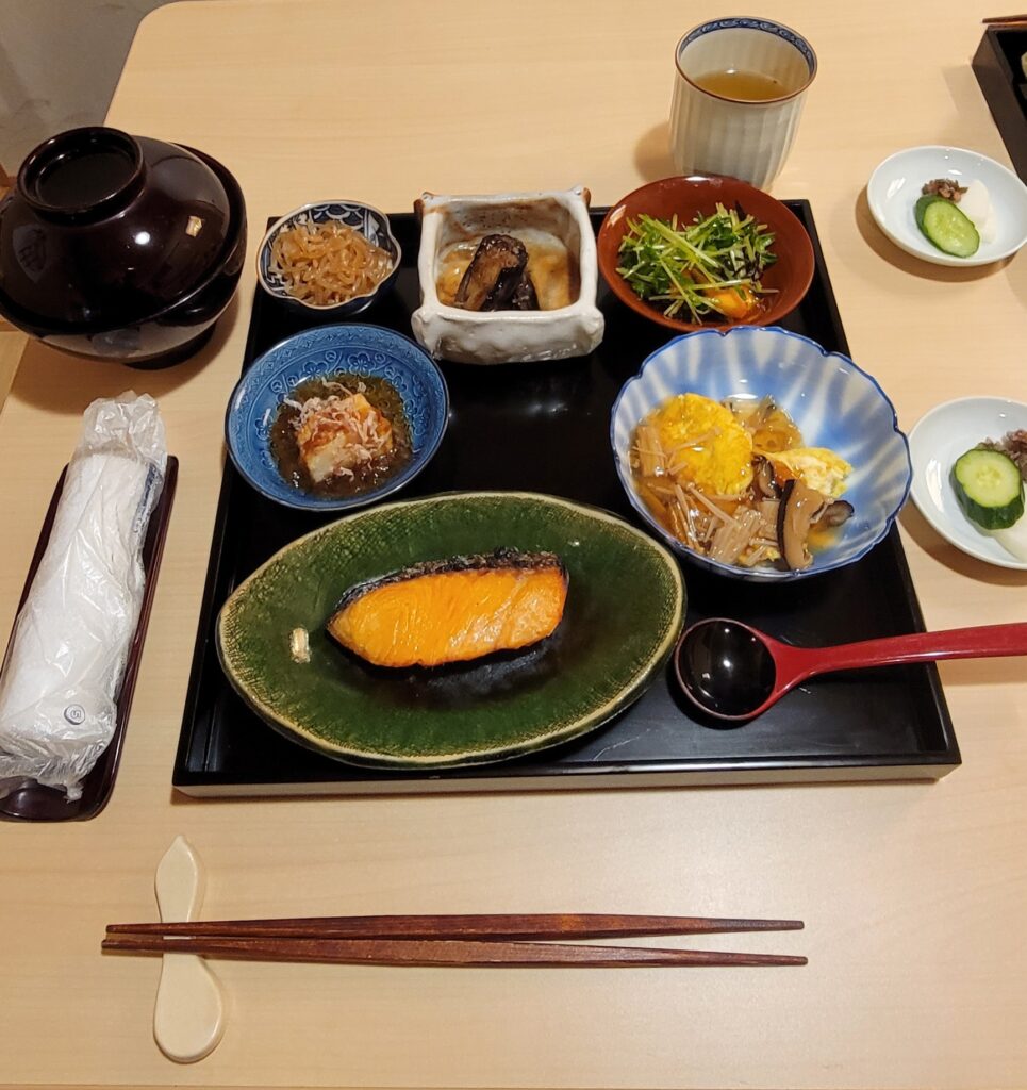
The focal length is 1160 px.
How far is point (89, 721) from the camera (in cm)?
40.7
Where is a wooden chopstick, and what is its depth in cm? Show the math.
Location: (425, 950)
Endpoints: (102, 944), (800, 960)
Size in the image = √((800 − 102)² + (960 − 944)²) = 698 px
True size ≈ 23.0 cm
Distance = focal length × true size ÷ size in the image = 1160 × 23.0 ÷ 698 = 38.2 cm
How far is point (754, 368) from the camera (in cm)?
49.0
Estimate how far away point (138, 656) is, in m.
0.439
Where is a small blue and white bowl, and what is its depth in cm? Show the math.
Location: (805, 400)
Endpoints: (645, 361), (907, 490)
Size in the image = √((907 − 645)² + (490 − 361)²) = 292 px
True size ≈ 12.0 cm
Distance = focal length × true size ÷ size in the image = 1160 × 12.0 ÷ 292 = 47.7 cm
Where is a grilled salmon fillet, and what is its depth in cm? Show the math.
Location: (453, 609)
Endpoints: (329, 631), (565, 588)
Size in the image = √((565 − 329)² + (631 − 588)²) = 240 px
True size ≈ 8.8 cm
Distance = focal length × true size ÷ size in the image = 1160 × 8.8 ÷ 240 = 42.5 cm
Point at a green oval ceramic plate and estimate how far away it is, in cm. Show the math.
Location: (465, 692)
Endpoints: (224, 663), (681, 607)
Size in the image = √((681 − 224)² + (663 − 607)²) = 460 px
True size ≈ 17.0 cm
Distance = focal length × true size ÷ size in the image = 1160 × 17.0 ÷ 460 = 42.9 cm
